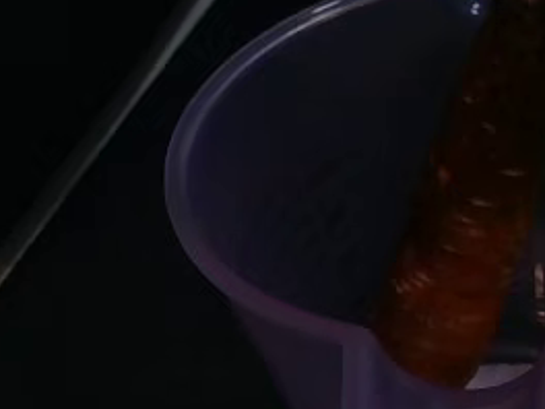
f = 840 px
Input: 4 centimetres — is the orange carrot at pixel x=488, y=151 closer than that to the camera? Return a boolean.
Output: False
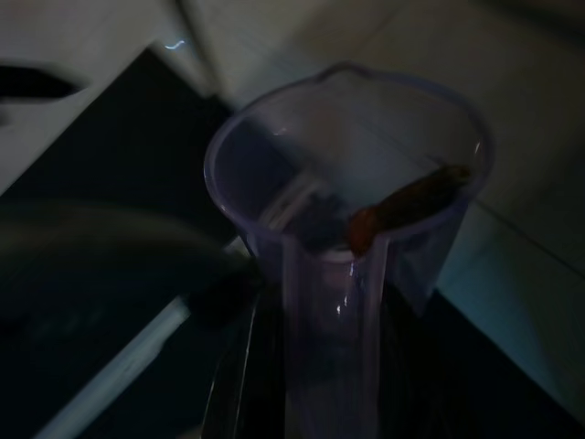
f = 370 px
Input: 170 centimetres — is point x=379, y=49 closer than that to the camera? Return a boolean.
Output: True
